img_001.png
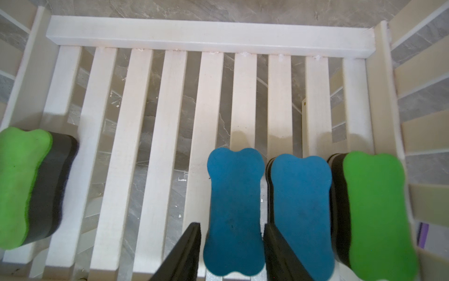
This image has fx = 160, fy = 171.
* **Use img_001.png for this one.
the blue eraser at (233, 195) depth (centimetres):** 9.7
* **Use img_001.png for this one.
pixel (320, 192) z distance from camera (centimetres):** 10.1
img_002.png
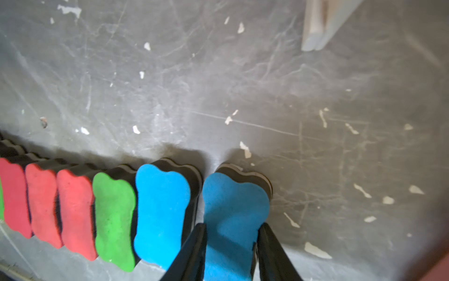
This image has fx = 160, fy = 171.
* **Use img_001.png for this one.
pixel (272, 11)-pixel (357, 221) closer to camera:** pixel (357, 221)
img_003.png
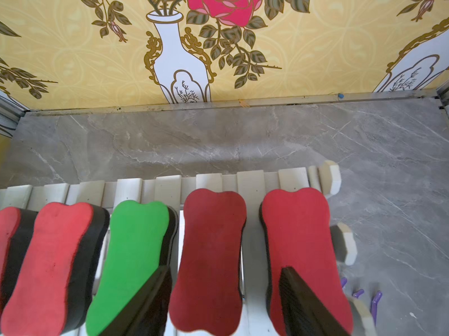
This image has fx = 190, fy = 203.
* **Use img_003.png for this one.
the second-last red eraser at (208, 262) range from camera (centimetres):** 10.8
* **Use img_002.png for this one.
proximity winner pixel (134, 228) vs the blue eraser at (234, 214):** blue eraser at (234, 214)
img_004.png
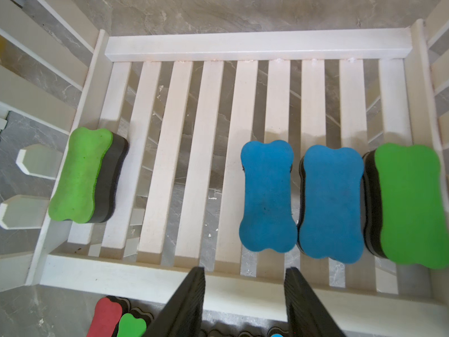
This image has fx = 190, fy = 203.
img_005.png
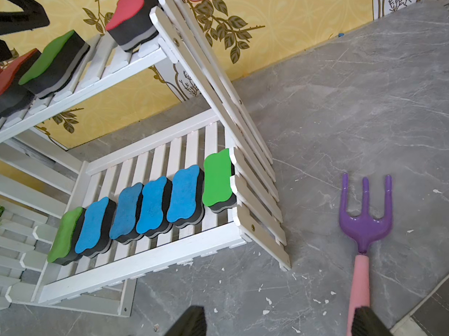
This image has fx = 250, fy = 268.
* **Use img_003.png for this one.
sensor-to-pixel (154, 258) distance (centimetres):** 11.1
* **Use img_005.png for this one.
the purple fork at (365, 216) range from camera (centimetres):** 31.8
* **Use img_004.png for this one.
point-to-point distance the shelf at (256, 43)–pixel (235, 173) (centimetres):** 11.5
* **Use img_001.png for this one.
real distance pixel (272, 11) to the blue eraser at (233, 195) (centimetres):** 34.0
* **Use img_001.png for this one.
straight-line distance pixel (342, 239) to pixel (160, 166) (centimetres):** 13.3
